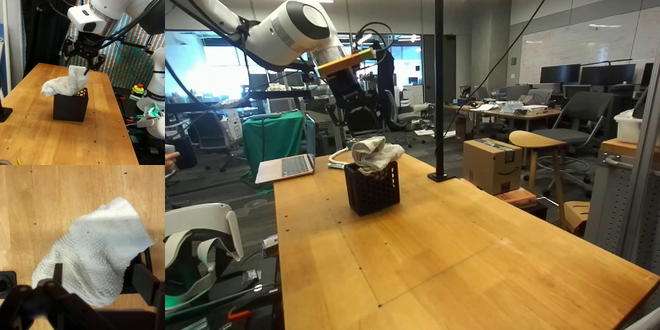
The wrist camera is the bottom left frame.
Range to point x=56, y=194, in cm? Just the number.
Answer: 42.1
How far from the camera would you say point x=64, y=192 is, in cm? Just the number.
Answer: 41.7
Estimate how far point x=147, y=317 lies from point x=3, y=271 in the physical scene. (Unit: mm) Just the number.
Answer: 445
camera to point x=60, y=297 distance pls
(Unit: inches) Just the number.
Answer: 3.9
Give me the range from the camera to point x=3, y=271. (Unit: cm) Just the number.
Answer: 45.4
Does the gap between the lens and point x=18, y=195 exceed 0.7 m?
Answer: No.
